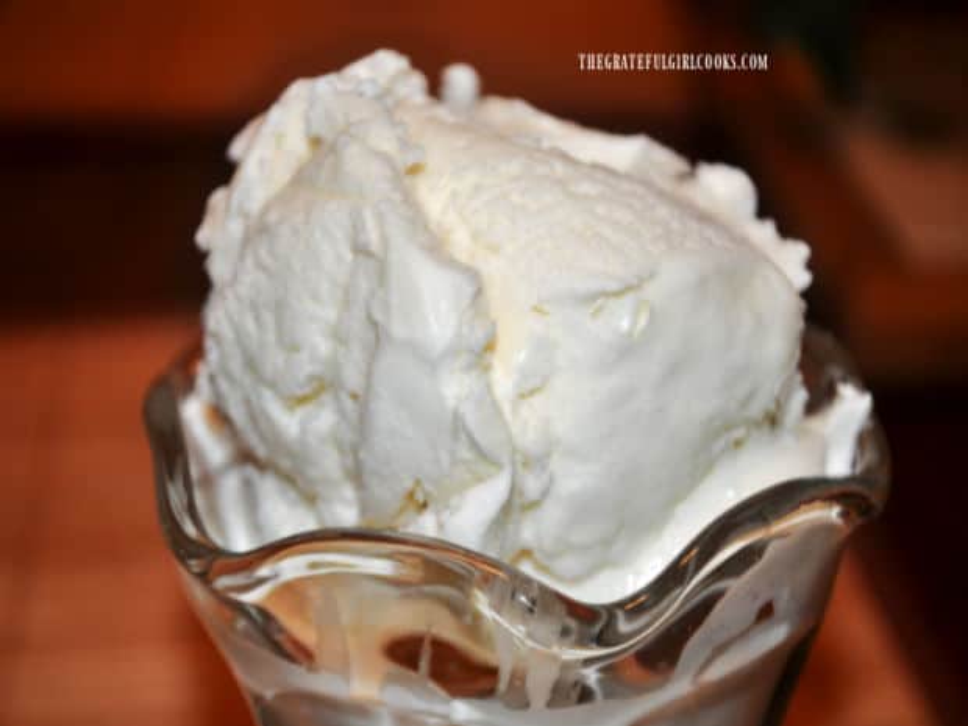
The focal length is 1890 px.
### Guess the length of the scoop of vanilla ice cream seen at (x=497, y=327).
78 mm.

